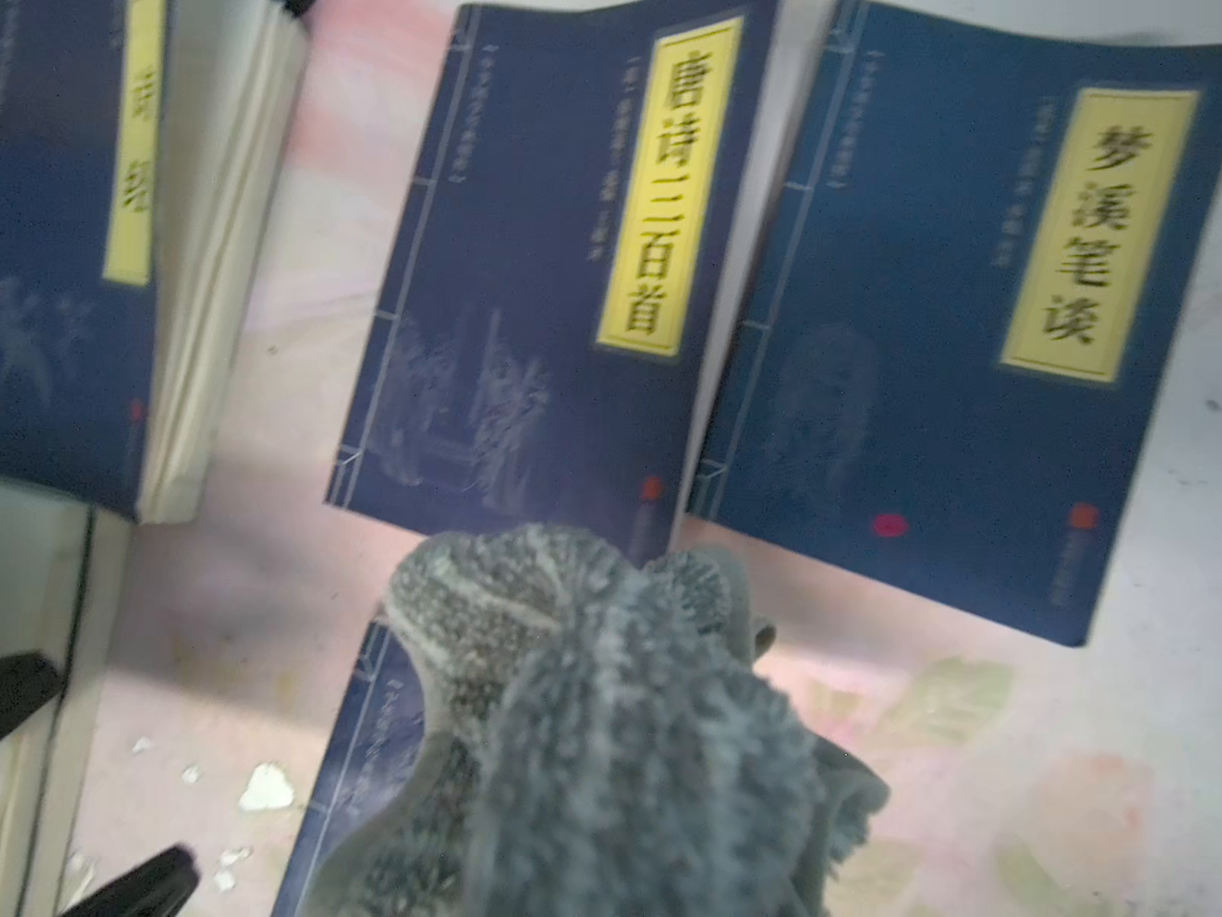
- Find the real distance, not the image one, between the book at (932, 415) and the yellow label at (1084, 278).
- It comes to 6.4 centimetres.
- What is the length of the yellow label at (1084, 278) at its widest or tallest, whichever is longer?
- 9.4 centimetres.
